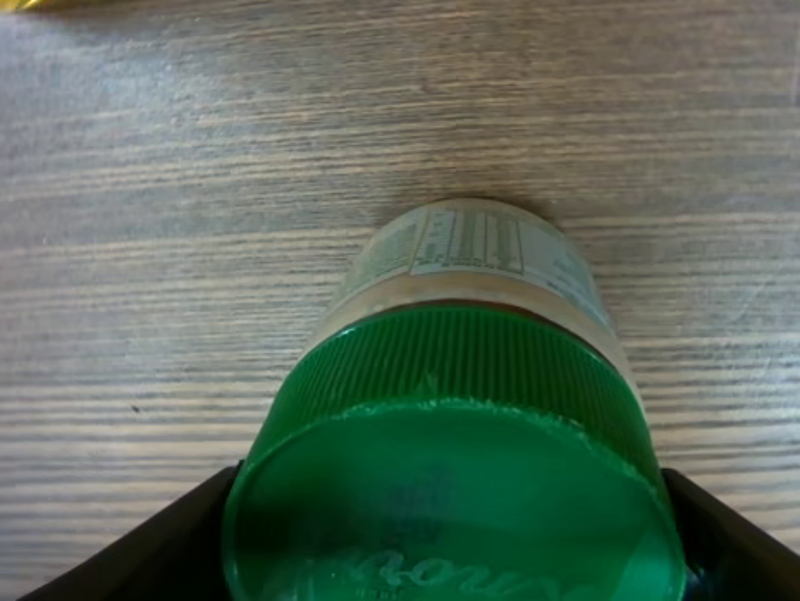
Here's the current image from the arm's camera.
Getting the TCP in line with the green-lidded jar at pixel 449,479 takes 0.0 cm to the right and 2.1 cm up.
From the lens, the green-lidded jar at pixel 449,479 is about 6.8 cm away.
